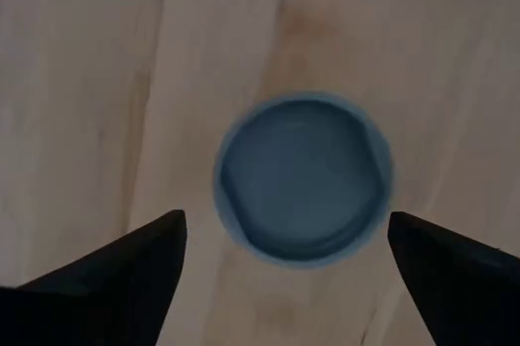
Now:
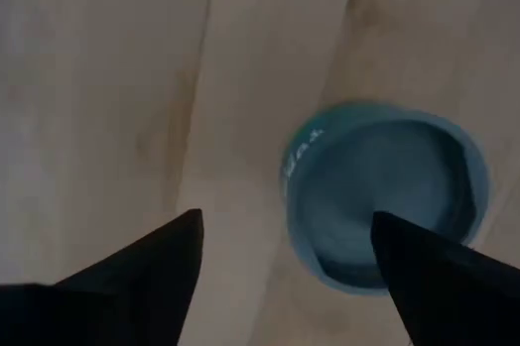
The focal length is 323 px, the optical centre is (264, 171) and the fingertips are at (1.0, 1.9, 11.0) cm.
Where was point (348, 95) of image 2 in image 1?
[280, 93]
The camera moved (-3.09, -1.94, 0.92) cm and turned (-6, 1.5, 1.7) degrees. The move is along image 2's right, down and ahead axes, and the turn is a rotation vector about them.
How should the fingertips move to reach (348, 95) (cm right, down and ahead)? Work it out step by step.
In image 1: (280, 93)
Lens distortion: small
Corrected for the turn = (280, 93) rotated by (6, -1.5, -1.7) degrees = (269, 56)
Parallax in x = 269 - 348 = -79 px
Pixels from centre = 269 - 264 = 5 px
Depth = (focal length · move right - pixels from centre · move ahead) / parallax = (323 · (-3.09) - 5 · 0.92) / (-79) = (-998.07 - 4.6) / (-79) = -1002.67 / (-79) = 12.7 cm
Right of the camera = (x - centre x) · depth / focal length = (348 - 264) · 12.7 / 323 = 3.3 cm
Down from the camera = (y - centre y) · depth / focal length = (95 - 171) · 12.7 / 323 = -3.0 cm
Offset = (right, down, depth) - fingertips = (3.3, -3.0, 12.7) - (1.0, 1.9, 11.0) = (2.3, -4.9, 1.7) cm
Would the fingertips close on that exact spot? no
